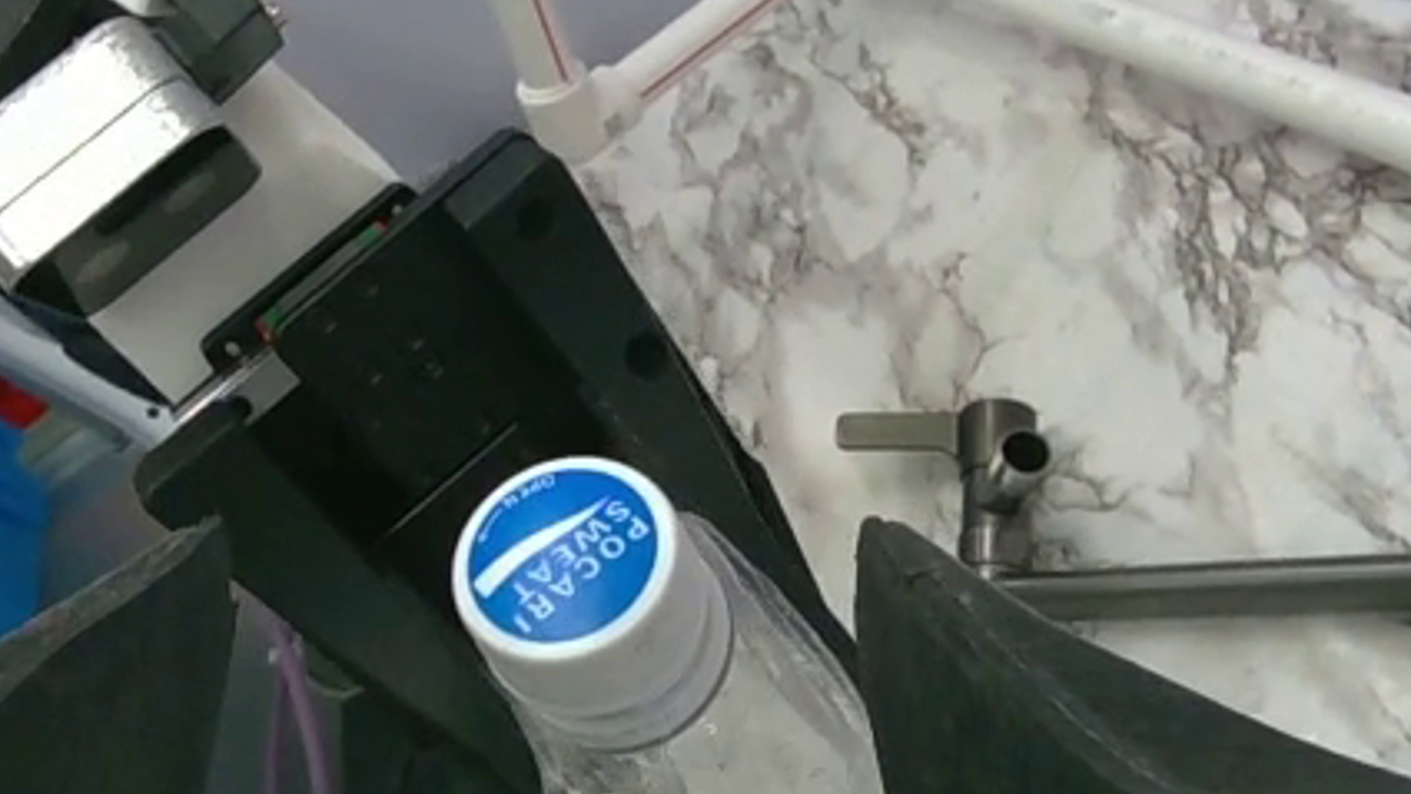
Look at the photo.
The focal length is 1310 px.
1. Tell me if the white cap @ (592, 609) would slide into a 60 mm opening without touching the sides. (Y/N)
Y.
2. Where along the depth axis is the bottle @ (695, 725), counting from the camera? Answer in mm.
About 170 mm from the camera.
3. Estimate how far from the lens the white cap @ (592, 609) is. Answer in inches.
About 6.1 in.
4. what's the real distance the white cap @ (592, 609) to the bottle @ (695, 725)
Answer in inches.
Around 1.1 in.
